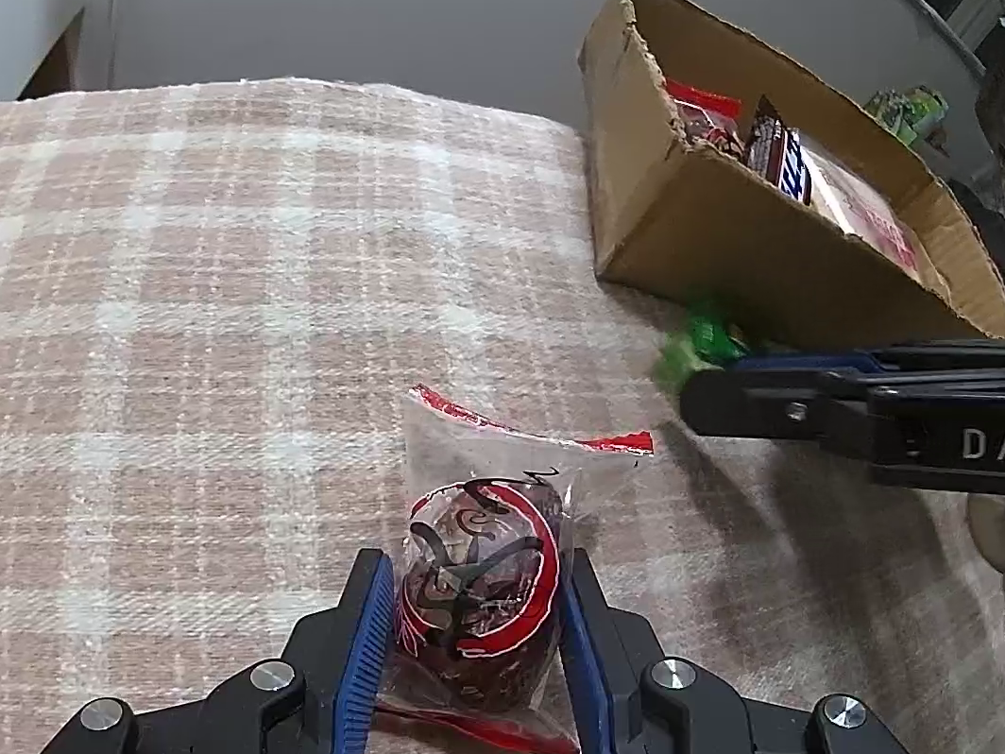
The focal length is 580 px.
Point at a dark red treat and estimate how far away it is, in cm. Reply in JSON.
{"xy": [475, 612], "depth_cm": 9.5}
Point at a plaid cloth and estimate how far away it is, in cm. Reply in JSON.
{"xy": [66, 420], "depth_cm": 11.6}
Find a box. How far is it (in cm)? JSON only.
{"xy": [685, 224], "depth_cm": 16.3}
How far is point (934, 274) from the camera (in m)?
0.28
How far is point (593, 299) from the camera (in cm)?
18.7
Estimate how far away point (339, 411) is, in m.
0.14
